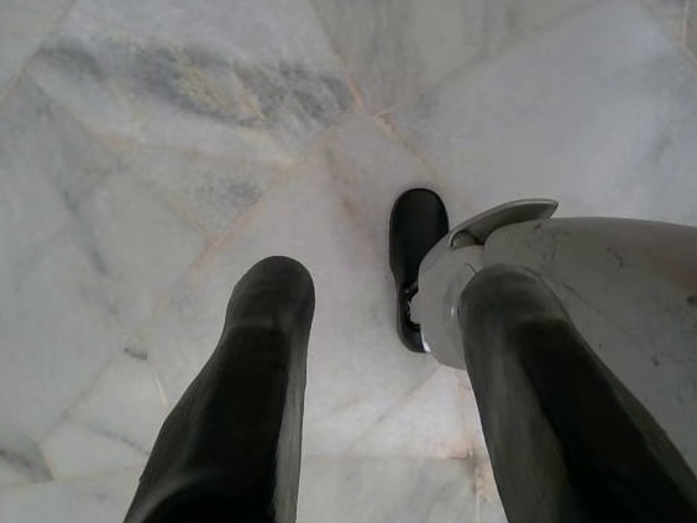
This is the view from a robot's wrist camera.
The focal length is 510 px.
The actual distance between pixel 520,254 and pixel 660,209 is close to 50.2cm.
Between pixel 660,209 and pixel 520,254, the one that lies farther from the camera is pixel 660,209.
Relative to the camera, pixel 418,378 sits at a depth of 64.6cm.
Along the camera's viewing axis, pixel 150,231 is 64.7cm out.
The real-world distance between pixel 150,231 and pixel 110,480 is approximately 36.1cm.
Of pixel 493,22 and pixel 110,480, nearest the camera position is pixel 493,22.
